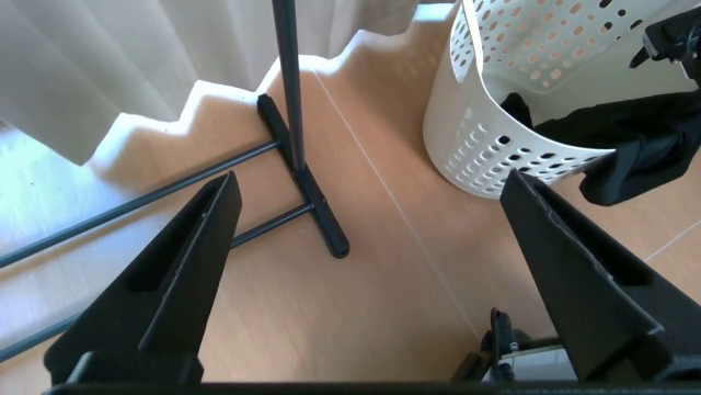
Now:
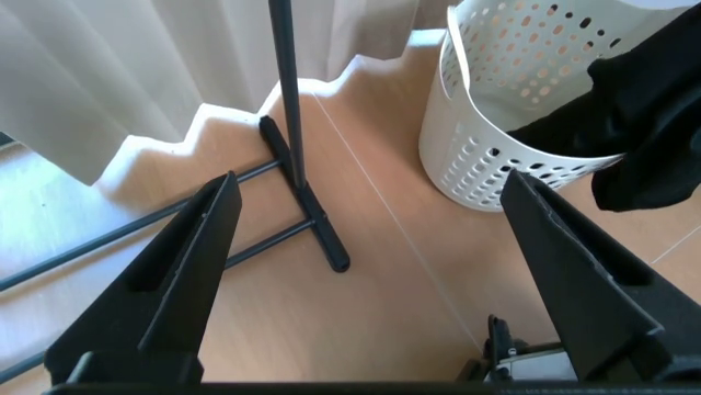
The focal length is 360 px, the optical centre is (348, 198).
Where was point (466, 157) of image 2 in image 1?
[473, 144]
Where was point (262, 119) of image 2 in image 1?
[260, 97]
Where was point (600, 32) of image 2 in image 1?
[621, 12]
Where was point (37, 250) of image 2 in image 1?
[27, 231]
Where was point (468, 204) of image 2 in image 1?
[472, 191]
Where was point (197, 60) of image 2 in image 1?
[192, 34]
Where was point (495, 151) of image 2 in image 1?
[505, 139]
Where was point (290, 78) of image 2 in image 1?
[291, 57]
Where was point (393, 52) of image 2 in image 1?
[398, 27]
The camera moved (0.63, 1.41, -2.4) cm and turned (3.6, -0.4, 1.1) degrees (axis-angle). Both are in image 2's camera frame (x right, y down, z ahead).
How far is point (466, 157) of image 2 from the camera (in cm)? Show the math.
Match in image 1: (473, 144)
Lens distortion: small
Without the rotation = (473, 144) rotated by (-3.6, 0.4, -1.1) degrees = (474, 164)
Shift in x = 474 − 466 = 8 px, too small to triangulate
Estimated depth ≈ 64.1 cm
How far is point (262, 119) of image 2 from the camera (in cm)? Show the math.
Match in image 1: (260, 97)
Lens distortion: small
Without the rotation = (260, 97) rotated by (-3.6, 0.4, -1.1) degrees = (262, 123)
Shift in y = 123 − 119 = 4 px, too small to triangulate
Estimated depth ≈ 84.8 cm
